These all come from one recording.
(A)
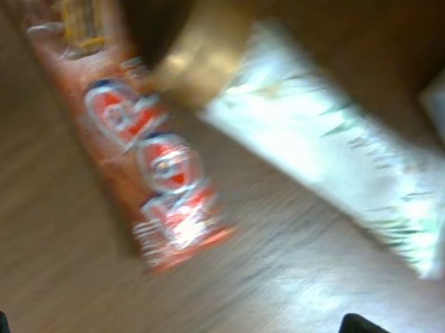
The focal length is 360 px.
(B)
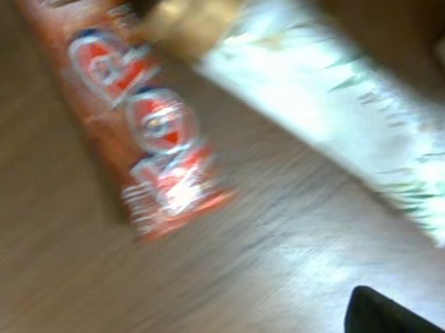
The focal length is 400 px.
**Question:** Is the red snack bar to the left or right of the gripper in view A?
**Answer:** left

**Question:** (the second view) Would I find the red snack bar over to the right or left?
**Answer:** left

